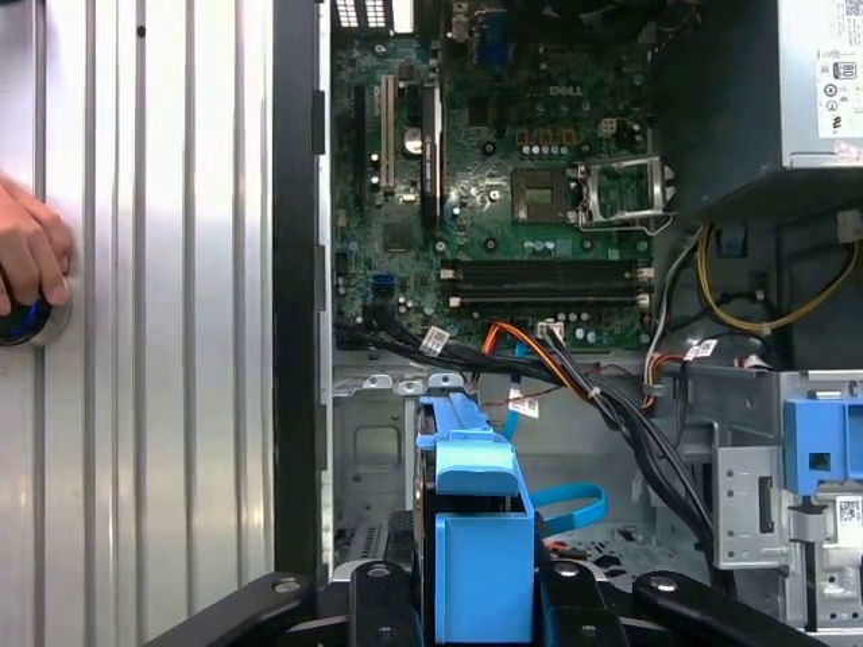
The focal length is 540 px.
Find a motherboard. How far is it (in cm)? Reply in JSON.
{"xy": [468, 134], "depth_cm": 41.4}
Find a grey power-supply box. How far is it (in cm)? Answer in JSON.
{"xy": [759, 104], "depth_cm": 29.1}
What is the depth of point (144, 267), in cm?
42.5
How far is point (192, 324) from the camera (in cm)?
42.5
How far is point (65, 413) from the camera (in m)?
0.419
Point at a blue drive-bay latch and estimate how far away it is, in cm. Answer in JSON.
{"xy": [483, 549], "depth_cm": 11.2}
